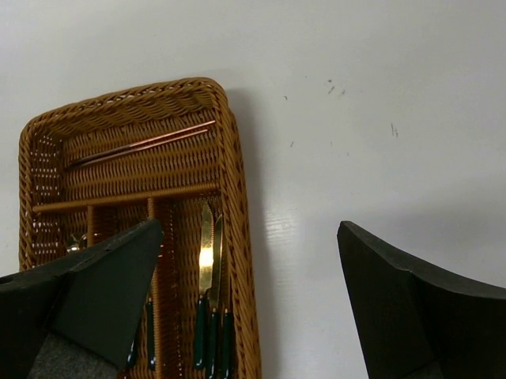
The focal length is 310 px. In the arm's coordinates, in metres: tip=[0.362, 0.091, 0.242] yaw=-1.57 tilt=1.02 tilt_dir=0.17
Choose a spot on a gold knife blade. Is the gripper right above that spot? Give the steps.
Gold knife blade: at (208, 221)
Going straight down, the gripper lands at: (307, 227)
Error right in the picture ≈ -0.119 m
Error up in the picture ≈ 0.007 m
Picture right, in the arm's axes = (cos(yaw), sin(yaw)) = (cos(-1.57), sin(-1.57)) = (0.001, -1.000)
Picture up, in the arm's axes = (-sin(yaw), cos(yaw)) = (1.000, 0.001)
Move = error right * picture right + error up * picture up = -0.119 * (0.001, -1.000) + 0.007 * (1.000, 0.001) = (0.007, 0.119) m
Goal = tip + move = (0.362, 0.091) + (0.007, 0.119) = (0.369, 0.210) m
Length of the move = sqrt(0.007^2 + 0.119^2) = 0.119 m
Lined up (within 0.02 m)? 0.119 >= 0.02, so no
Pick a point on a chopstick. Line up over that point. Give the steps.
Chopstick: at (146, 144)
Going straight down, the gripper lands at: (307, 227)
Error right in the picture ≈ -0.210 m
Error up in the picture ≈ 0.109 m
Picture right, in the arm's axes = (cos(yaw), sin(yaw)) = (cos(-1.57), sin(-1.57)) = (0.001, -1.000)
Picture up, in the arm's axes = (-sin(yaw), cos(yaw)) = (1.000, 0.001)
Move = error right * picture right + error up * picture up = -0.210 * (0.001, -1.000) + 0.109 * (1.000, 0.001) = (0.109, 0.210) m
Goal = tip + move = (0.362, 0.091) + (0.109, 0.210) = (0.471, 0.301) m
Length of the move = sqrt(0.109^2 + 0.210^2) = 0.237 m
Lined up before the move (within 0.02 m)? 0.237 >= 0.02, so no
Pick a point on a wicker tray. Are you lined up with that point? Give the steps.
Wicker tray: at (164, 181)
Going straight down, the gripper lands at: (307, 227)
Error right in the picture ≈ -0.183 m
Error up in the picture ≈ 0.058 m
Picture right, in the arm's axes = (cos(yaw), sin(yaw)) = (cos(-1.57), sin(-1.57)) = (0.001, -1.000)
Picture up, in the arm's axes = (-sin(yaw), cos(yaw)) = (1.000, 0.001)
Move = error right * picture right + error up * picture up = -0.183 * (0.001, -1.000) + 0.058 * (1.000, 0.001) = (0.058, 0.183) m
Goal = tip + move = (0.362, 0.091) + (0.058, 0.183) = (0.420, 0.274) m
Length of the move = sqrt(0.058^2 + 0.183^2) = 0.192 m
Lined up (within 0.02 m)? 0.192 >= 0.02, so no
